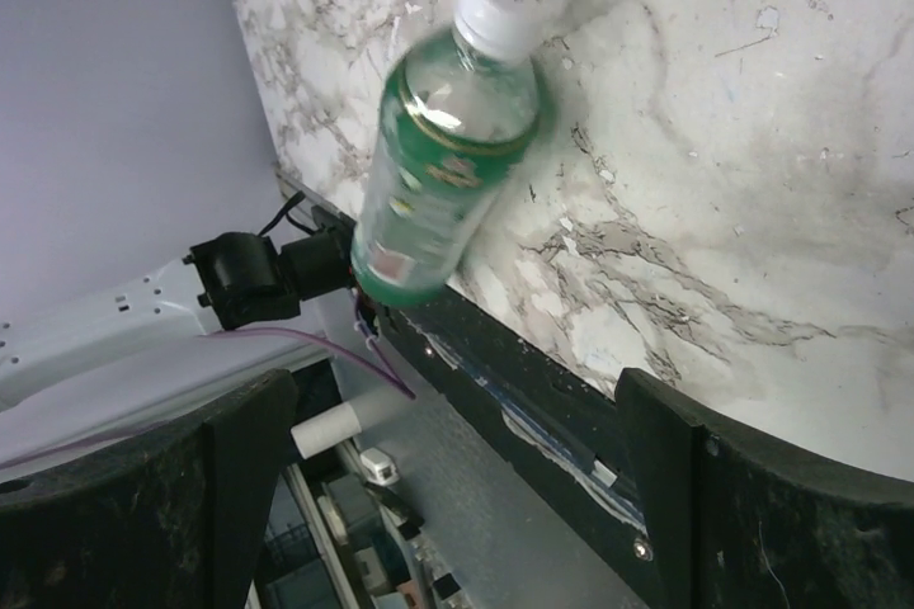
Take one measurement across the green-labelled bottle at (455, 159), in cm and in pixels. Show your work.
Actual size ≈ 5.4 cm
Opposite edges: (380, 113), (499, 186)
Size in pixels = √((499 - 380)² + (186 - 113)²) = 140 px
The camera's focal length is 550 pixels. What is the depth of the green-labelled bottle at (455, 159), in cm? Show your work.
Depth = focal length × actual size / size in pixels = 550 × 5.4 / 140 = 21.2 cm
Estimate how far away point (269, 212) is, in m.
0.821
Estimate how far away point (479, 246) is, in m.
0.331
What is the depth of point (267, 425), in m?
0.127
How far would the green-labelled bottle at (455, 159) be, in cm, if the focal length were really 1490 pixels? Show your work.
Depth = focal length × actual size / size in pixels = 1490 × 5.4 / 140 = 57.5 cm
